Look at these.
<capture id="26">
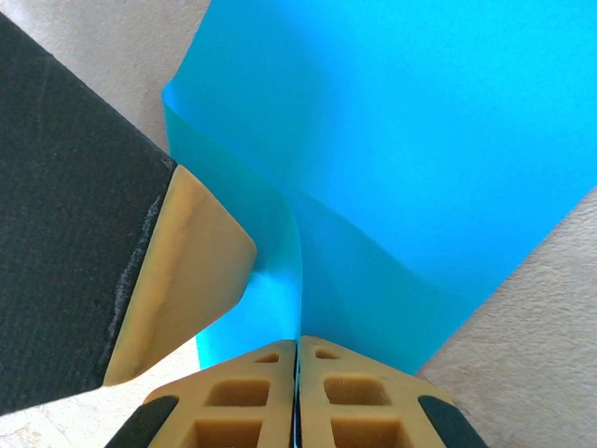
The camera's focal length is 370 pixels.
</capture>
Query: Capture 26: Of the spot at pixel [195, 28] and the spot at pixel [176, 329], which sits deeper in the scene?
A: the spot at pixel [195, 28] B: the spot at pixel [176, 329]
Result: A
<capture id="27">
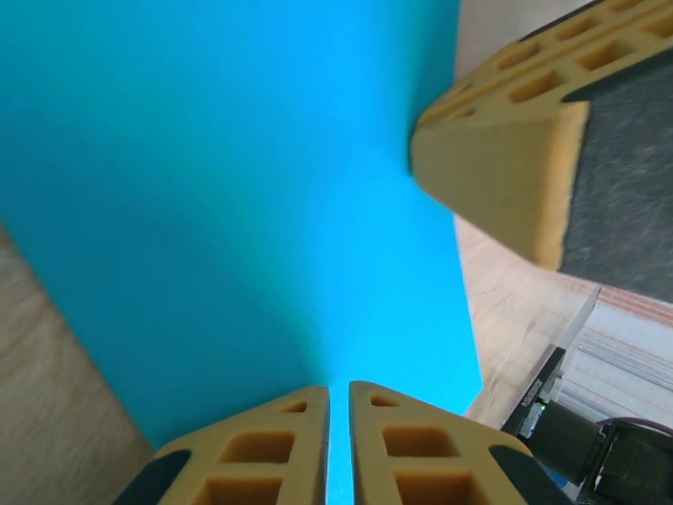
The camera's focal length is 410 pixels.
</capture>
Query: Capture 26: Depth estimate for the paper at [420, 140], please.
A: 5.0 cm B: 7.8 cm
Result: B
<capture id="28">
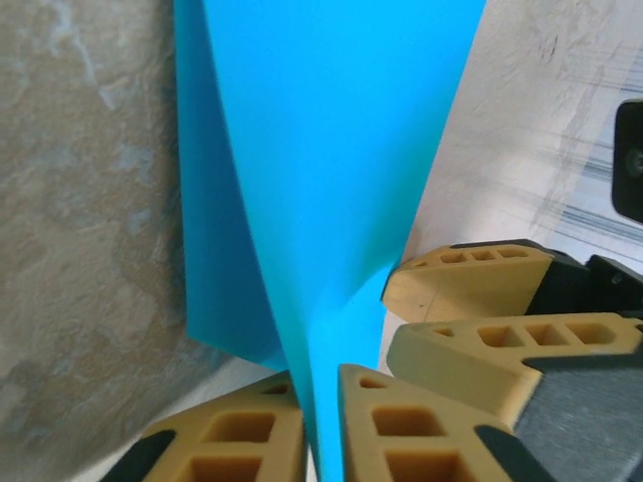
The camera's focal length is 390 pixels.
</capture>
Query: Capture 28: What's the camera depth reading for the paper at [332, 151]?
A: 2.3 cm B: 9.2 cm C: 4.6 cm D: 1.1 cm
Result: B
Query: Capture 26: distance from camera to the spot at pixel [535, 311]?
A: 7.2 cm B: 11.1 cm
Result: A
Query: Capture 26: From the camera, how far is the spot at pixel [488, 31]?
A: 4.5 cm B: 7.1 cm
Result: B
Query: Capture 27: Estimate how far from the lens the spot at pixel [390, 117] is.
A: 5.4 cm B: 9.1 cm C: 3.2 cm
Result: B
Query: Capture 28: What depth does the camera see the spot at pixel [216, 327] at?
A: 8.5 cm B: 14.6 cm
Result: A
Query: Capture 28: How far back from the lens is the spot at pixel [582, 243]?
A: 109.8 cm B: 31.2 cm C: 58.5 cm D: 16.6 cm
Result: C
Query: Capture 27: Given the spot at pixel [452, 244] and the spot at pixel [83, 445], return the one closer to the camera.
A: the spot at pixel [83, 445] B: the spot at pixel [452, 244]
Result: A
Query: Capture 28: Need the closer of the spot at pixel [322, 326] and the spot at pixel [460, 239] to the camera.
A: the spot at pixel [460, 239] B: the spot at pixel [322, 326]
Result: B
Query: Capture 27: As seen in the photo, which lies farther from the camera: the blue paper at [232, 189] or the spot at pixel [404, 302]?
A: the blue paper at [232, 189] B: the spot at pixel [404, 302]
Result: B
